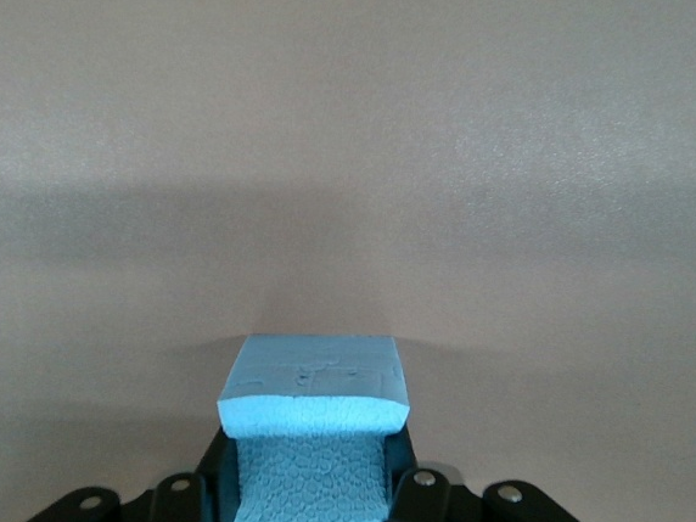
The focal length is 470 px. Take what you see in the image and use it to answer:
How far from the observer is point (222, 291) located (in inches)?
7.51

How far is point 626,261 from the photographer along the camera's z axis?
0.19 meters

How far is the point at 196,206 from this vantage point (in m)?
0.18

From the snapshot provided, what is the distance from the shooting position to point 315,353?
0.543 ft

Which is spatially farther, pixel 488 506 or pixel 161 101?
pixel 161 101

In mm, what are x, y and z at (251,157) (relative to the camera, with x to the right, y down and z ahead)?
(-38, -40, 183)

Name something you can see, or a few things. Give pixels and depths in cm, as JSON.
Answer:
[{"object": "pebbly light blue cube", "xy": [308, 441], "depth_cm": 13.7}]

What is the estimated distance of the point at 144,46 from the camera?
0.578ft

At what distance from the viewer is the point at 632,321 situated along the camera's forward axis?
0.637 ft

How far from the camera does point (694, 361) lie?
19.7cm

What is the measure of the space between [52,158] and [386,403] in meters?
0.16

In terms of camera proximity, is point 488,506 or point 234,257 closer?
point 488,506

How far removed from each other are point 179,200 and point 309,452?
4.27 inches

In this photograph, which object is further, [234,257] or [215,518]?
[234,257]

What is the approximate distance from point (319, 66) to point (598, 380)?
0.17 m

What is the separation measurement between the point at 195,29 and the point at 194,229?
75 mm

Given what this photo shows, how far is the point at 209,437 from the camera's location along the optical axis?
0.657 feet

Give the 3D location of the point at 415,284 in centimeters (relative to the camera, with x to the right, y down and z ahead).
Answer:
(2.7, 0.9, 19.1)
